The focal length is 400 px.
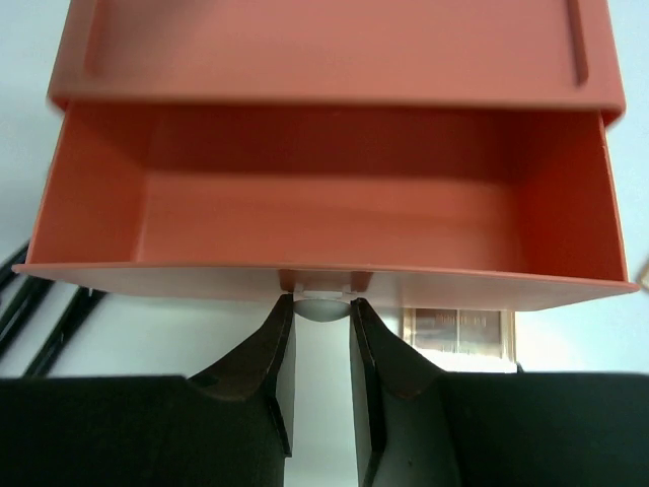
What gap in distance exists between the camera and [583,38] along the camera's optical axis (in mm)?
128

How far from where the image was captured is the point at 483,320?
0.247 metres

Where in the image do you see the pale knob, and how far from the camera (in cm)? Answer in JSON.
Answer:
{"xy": [322, 305], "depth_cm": 14.9}

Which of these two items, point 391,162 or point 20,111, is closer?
point 391,162

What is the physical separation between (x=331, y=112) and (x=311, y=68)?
0.186ft

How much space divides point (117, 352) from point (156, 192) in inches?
4.99

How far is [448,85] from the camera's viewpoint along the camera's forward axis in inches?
5.06

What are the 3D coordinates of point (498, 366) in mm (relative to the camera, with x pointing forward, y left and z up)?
(239, -100, -71)

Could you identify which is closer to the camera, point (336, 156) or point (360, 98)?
point (360, 98)

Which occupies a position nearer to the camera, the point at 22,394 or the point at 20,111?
the point at 22,394

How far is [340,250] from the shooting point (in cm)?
17.2

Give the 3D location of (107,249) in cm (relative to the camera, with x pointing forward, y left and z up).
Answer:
(15.6, 8.8, 0.0)

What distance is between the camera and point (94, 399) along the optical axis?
0.107ft

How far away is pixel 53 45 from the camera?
315 mm

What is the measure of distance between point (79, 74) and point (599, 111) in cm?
17.1

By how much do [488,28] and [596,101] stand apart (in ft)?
0.141

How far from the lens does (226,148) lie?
0.185 meters

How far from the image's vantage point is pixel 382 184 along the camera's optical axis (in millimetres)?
179
